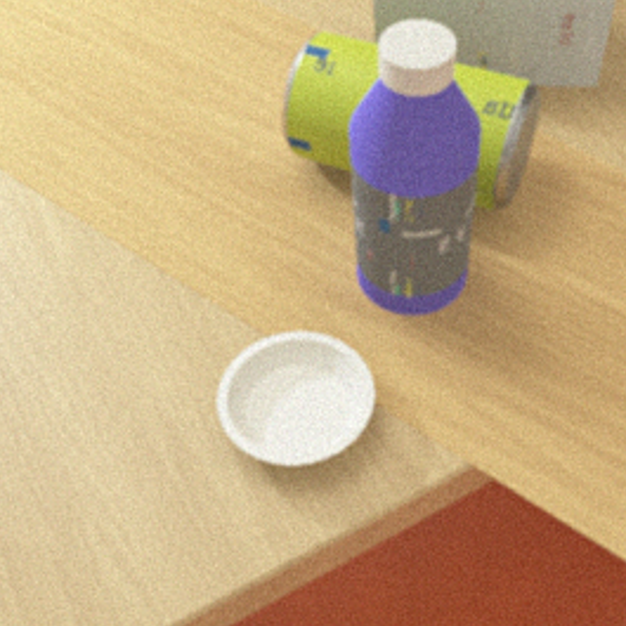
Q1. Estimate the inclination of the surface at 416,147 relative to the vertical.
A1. Roughly 29 deg

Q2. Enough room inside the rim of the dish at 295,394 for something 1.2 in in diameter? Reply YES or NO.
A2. YES

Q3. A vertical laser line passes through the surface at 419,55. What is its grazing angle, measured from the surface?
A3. Roughly 89 deg

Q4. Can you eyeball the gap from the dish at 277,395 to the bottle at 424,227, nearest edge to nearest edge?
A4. Roughly 1.4 in

